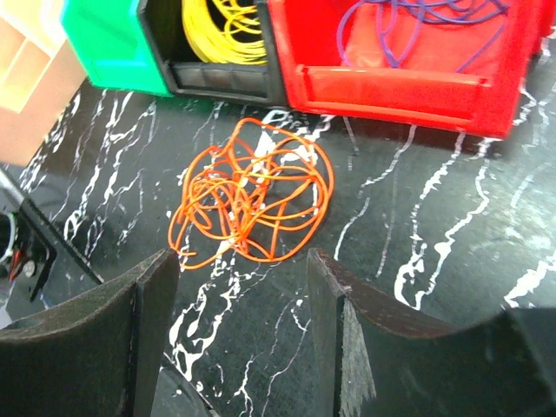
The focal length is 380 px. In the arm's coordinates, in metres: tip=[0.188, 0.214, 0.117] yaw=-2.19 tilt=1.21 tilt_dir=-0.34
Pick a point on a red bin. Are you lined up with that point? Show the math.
Red bin: at (423, 95)
Going straight down, the gripper lands at: (343, 274)
Gap right in the picture ≈ 0.064 m
Gap up in the picture ≈ 0.080 m
Picture right, in the arm's axes = (cos(yaw), sin(yaw)) = (cos(-2.19), sin(-2.19)) = (-0.580, -0.814)
Picture up, in the arm's axes = (-sin(yaw), cos(yaw)) = (0.814, -0.580)
Move = gap right · picture right + gap up · picture up = 0.064 · (-0.580, -0.814) + 0.080 · (0.814, -0.580) = (0.028, -0.098) m
New position = tip + move = (0.188, 0.214) + (0.028, -0.098) = (0.216, 0.116) m
Distance to move = √(0.028² + (-0.098)²) = 0.102 m
Lined up (within 0.02 m)? 0.102 ≥ 0.02, so no
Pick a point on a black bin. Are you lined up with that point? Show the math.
Black bin: at (247, 84)
Going straight down, the gripper lands at: (343, 274)
Gap right in the picture ≈ -0.042 m
Gap up in the picture ≈ 0.125 m
Picture right, in the arm's axes = (cos(yaw), sin(yaw)) = (cos(-2.19), sin(-2.19)) = (-0.580, -0.814)
Picture up, in the arm's axes = (-sin(yaw), cos(yaw)) = (0.814, -0.580)
Move = gap right · picture right + gap up · picture up = -0.042 · (-0.580, -0.814) + 0.125 · (0.814, -0.580) = (0.126, -0.038) m
New position = tip + move = (0.188, 0.214) + (0.126, -0.038) = (0.314, 0.176) m
Distance to move = √(0.126² + (-0.038)²) = 0.132 m
Lined up (within 0.02 m)? 0.132 ≥ 0.02, so no
